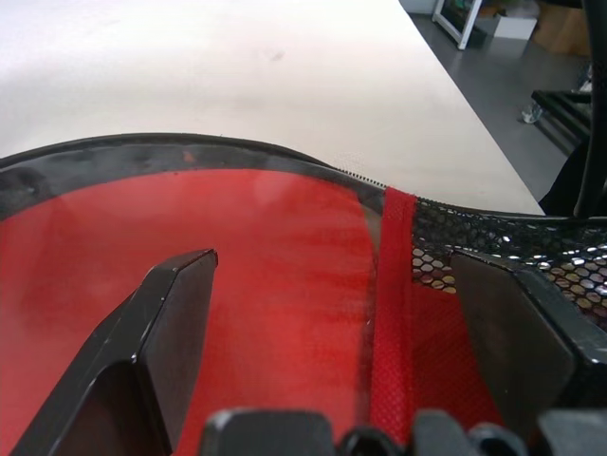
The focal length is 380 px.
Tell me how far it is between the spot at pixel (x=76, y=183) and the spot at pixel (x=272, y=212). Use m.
Looks like 0.075 m.

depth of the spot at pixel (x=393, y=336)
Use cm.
It's about 10.7 cm away.

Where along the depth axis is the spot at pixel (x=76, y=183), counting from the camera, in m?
Looks like 0.140 m.

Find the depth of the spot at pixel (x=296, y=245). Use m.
Depth: 0.128 m.

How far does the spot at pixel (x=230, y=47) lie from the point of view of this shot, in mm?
Looks like 308 mm.

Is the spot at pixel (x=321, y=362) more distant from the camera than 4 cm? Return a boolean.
True

